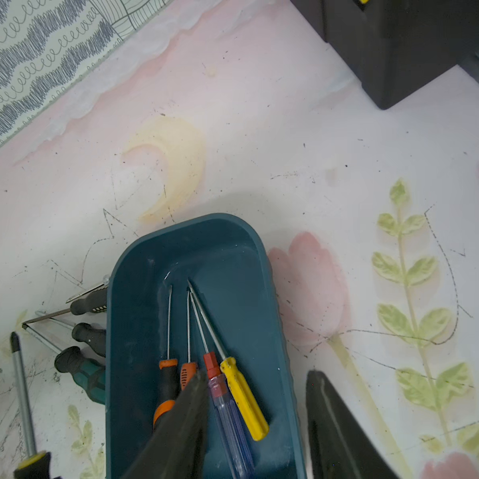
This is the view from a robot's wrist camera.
How do I get my jaws over to the yellow plastic-handled screwdriver seen at (254,418)? Need all three directions. Reply in plain English.
Answer:
0.002 meters left, 0.156 meters down and 0.084 meters forward to reach the yellow plastic-handled screwdriver seen at (254,418).
In which lateral direction, left or right, does the teal-handled screwdriver seen at (86,370) sit relative to the gripper? Tell me briefly.
Answer:
Left.
Along the approach direction, how far must the gripper still advance to reach the teal-handled screwdriver seen at (86,370)? Tell me briefly.
Answer:
Around 0.137 meters forward.
